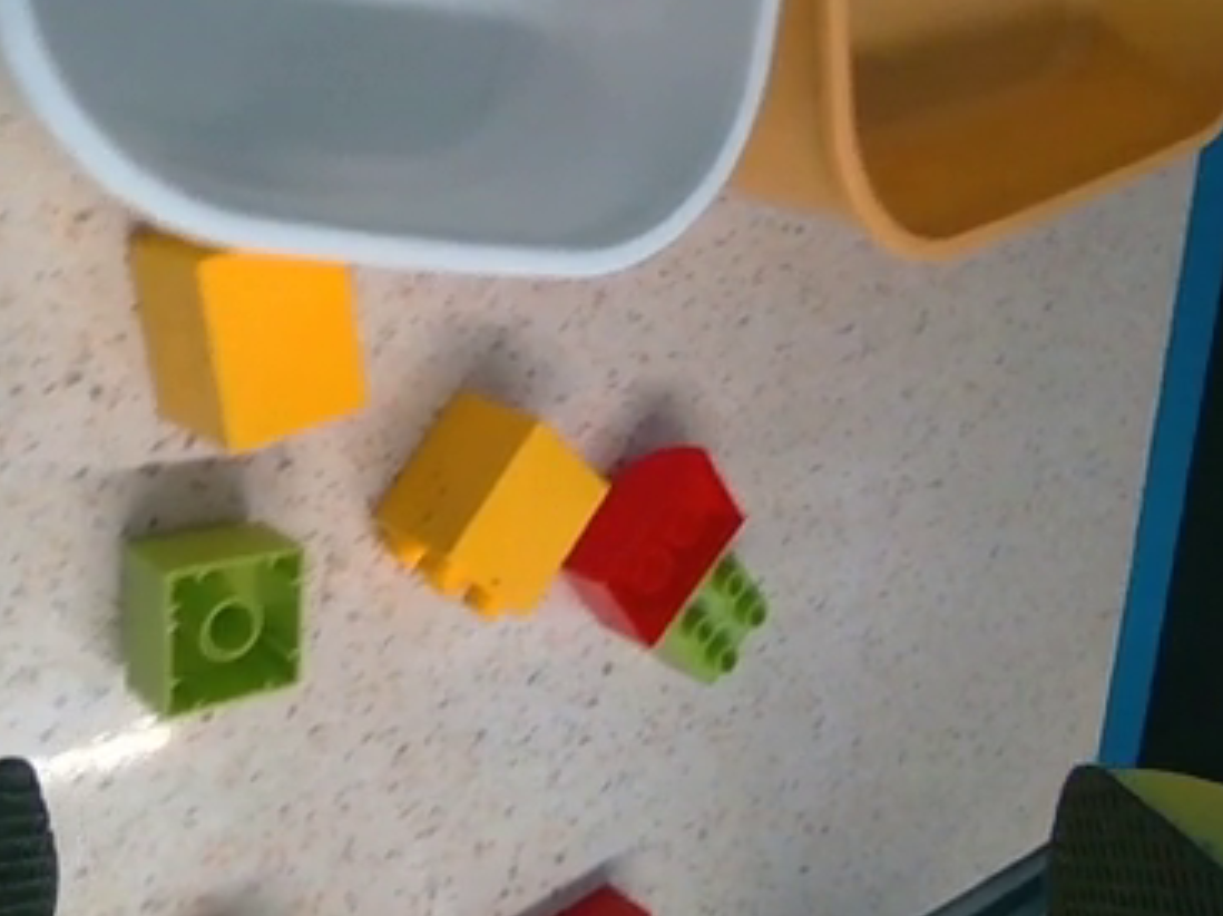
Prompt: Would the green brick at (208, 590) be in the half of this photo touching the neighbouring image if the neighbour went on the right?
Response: no

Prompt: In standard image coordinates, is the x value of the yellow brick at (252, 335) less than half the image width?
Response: yes

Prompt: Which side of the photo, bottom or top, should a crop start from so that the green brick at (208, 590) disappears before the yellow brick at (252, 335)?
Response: bottom

